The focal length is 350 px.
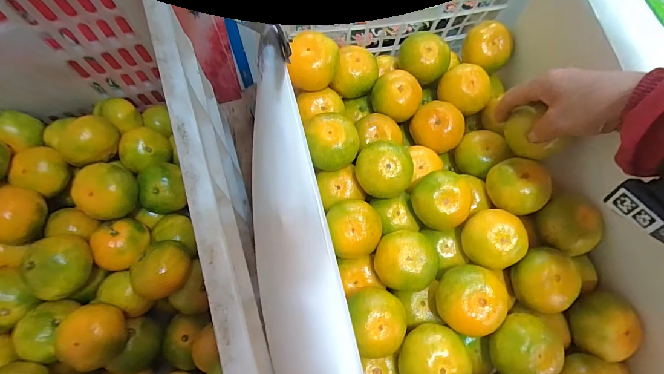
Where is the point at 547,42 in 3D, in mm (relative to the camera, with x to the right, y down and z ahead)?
(260, -174, 416)

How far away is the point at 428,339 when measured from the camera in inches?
13.10

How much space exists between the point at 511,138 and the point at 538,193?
7.0 centimetres

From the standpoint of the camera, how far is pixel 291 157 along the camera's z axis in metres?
0.275

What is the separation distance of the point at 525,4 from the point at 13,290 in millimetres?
713

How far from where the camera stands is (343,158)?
0.382 meters

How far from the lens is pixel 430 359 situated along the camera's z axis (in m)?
0.325

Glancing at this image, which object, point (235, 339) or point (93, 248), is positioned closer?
point (235, 339)

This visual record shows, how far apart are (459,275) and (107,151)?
456 mm

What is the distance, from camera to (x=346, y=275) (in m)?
0.377

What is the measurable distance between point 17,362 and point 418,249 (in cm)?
45.2

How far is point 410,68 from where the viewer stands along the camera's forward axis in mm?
450

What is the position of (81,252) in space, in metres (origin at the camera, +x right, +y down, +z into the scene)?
(-0.283, 0.074, 0.390)

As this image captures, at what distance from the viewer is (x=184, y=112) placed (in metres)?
0.260

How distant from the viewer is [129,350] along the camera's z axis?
409mm

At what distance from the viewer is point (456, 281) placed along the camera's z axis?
1.122 ft

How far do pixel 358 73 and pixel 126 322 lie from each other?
409mm

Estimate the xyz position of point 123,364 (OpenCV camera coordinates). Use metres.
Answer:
(-0.244, 0.207, 0.403)

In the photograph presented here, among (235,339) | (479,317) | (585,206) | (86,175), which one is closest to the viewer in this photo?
(235,339)

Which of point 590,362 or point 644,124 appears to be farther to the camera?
point 590,362

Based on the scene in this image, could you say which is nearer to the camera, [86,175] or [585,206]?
[585,206]

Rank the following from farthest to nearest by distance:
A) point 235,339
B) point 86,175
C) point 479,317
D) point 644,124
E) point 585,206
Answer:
point 86,175 > point 585,206 > point 479,317 > point 644,124 > point 235,339

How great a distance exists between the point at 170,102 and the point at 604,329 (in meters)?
0.462
